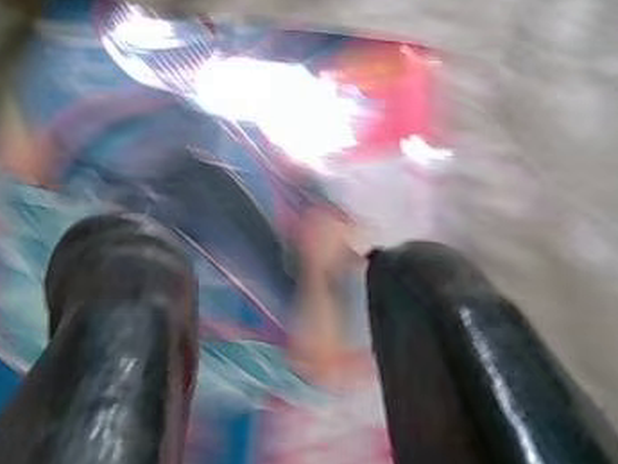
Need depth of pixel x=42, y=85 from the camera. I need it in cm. 26.5 cm, roughly.
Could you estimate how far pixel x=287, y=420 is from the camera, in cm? Looks like 20.5 cm.
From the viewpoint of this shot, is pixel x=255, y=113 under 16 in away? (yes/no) Yes.
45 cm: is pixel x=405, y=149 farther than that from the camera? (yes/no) No.
